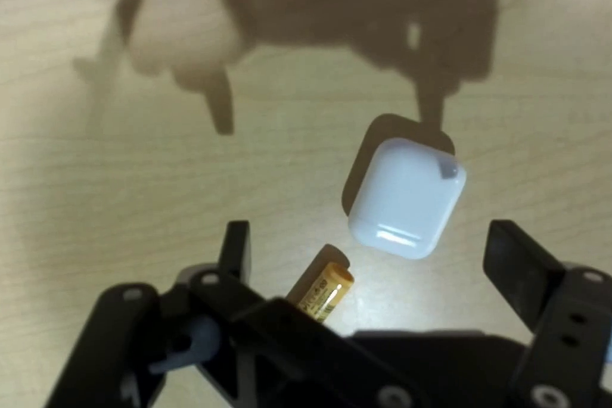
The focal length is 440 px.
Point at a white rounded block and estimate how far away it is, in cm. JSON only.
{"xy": [414, 180], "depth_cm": 19.9}
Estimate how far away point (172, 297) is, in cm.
11.6
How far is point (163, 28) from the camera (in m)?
0.20
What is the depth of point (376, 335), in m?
0.10
